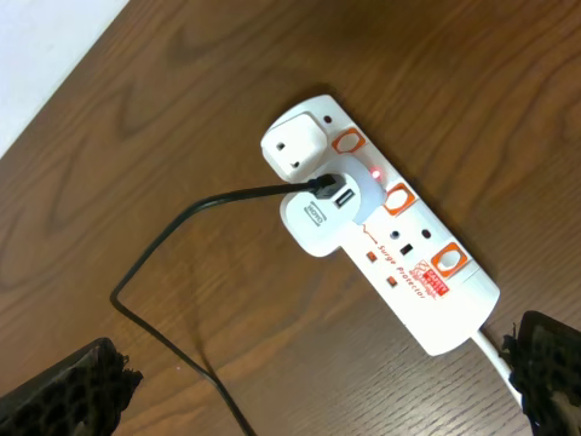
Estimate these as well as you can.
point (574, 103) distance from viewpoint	10in
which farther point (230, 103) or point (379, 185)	point (230, 103)
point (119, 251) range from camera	15in
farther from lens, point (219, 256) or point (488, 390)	point (219, 256)
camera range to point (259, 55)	13in
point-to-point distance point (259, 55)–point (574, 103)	10in
